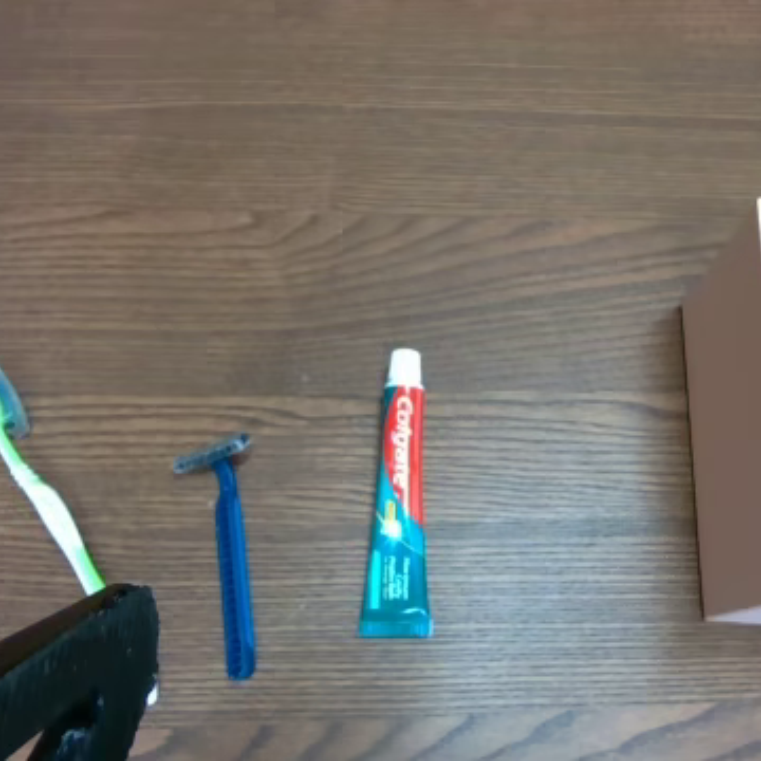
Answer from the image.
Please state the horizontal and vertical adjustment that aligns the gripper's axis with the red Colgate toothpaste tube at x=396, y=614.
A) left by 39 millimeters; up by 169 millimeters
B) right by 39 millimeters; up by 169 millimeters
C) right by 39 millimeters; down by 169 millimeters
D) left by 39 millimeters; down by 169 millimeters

D)

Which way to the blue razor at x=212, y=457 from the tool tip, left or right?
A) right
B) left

B)

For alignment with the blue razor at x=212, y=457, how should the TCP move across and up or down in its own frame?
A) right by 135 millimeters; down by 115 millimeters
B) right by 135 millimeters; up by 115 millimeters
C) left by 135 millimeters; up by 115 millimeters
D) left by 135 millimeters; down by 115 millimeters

D)

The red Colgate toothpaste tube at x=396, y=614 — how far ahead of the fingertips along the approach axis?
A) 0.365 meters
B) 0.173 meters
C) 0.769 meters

B)

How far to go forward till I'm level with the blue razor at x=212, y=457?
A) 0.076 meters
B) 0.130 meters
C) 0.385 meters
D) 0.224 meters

D)

